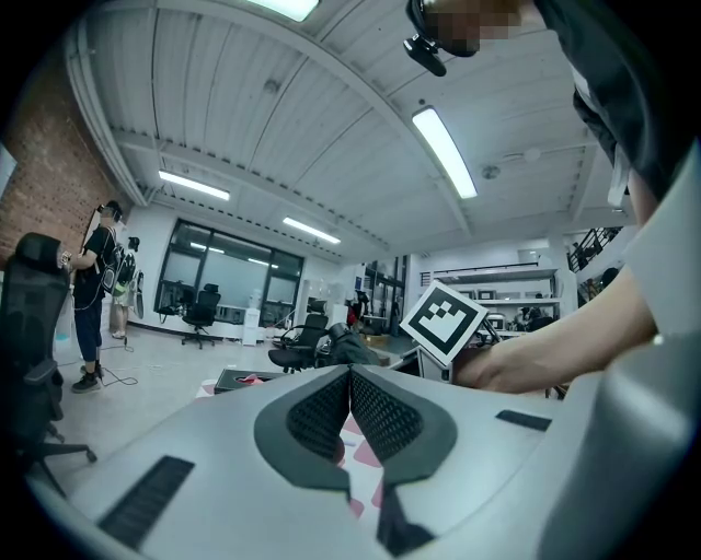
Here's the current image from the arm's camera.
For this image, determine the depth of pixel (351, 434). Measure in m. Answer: Around 0.328 metres
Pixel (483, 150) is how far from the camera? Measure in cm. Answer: Around 123.6 centimetres
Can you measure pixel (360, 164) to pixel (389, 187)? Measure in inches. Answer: Around 22.3 inches
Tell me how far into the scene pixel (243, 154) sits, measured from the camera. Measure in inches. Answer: Around 67.3 inches
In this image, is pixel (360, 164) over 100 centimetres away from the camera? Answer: Yes
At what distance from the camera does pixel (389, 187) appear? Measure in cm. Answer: Around 221.3 centimetres
